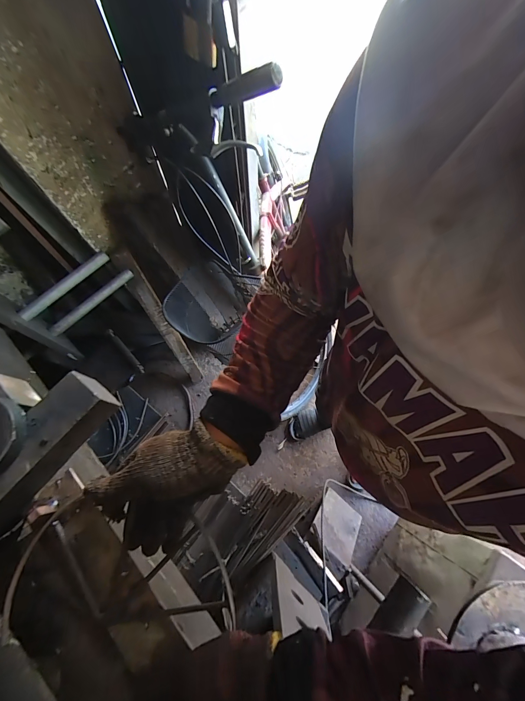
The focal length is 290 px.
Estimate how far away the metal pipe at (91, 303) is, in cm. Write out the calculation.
Edges: (51, 334), (131, 271)
True size ≈ 26.7 cm
Size in the image = √((131 − 51)² + (334 − 271)²) = 102 px
Depth = focal length × true size ÷ size in the image = 290 × 26.7 ÷ 102 = 75.9 cm
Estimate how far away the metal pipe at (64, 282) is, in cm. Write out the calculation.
Edges: (22, 318), (106, 254)
True size ≈ 24.0 cm
Size in the image = √((106 − 22)² + (318 − 254)²) = 106 px
Depth = focal length × true size ÷ size in the image = 290 × 24.0 ÷ 106 = 65.7 cm
